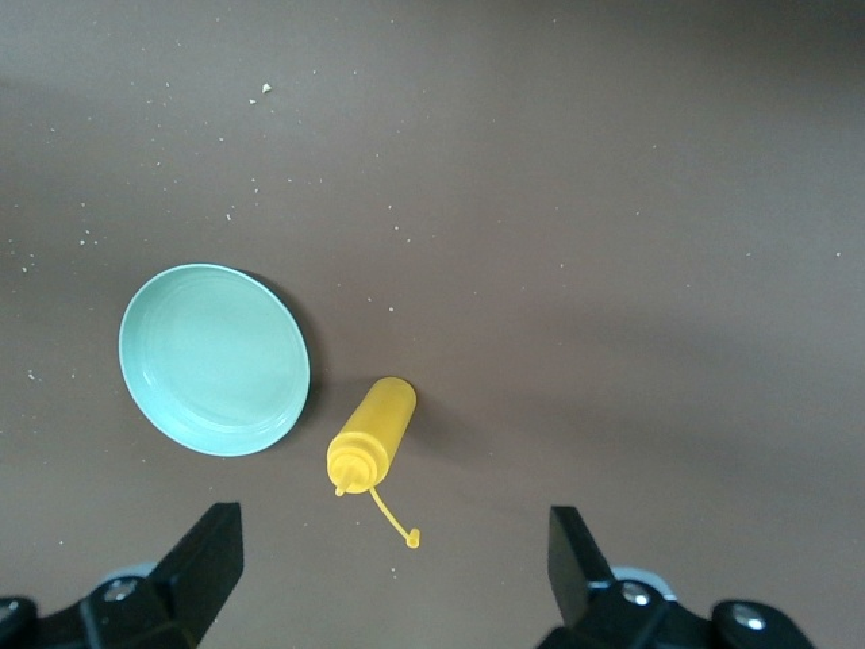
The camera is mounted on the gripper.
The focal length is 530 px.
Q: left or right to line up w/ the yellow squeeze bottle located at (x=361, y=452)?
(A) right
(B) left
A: (B) left
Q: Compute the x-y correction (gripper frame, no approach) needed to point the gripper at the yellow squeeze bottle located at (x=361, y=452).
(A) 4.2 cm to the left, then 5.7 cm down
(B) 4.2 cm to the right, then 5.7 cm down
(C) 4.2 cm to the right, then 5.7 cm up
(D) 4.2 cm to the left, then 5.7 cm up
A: (A) 4.2 cm to the left, then 5.7 cm down
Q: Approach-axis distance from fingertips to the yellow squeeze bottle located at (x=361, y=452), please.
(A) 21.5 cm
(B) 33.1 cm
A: (A) 21.5 cm
